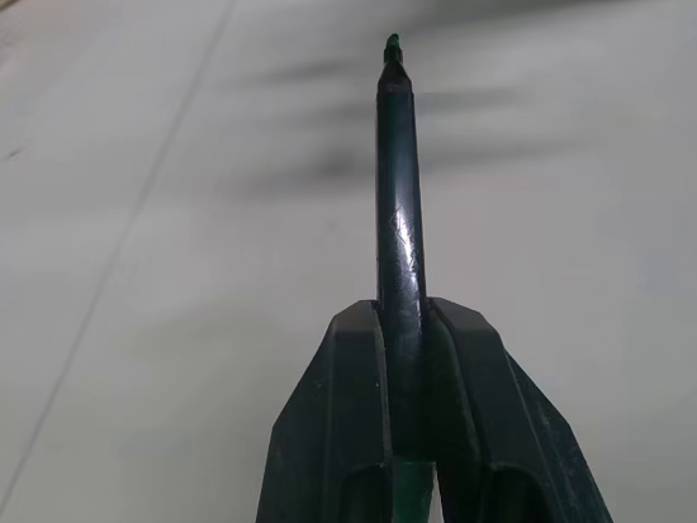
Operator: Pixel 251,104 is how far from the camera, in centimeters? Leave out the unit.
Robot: 27.5
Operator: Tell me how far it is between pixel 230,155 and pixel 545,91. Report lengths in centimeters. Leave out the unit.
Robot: 15.2
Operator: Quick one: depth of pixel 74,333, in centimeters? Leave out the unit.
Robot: 21.5
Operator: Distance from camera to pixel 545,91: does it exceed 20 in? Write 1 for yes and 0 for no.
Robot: 0
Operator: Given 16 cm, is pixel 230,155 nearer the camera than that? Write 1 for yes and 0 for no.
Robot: 0
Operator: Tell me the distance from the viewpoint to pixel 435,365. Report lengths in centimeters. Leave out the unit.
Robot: 8.0
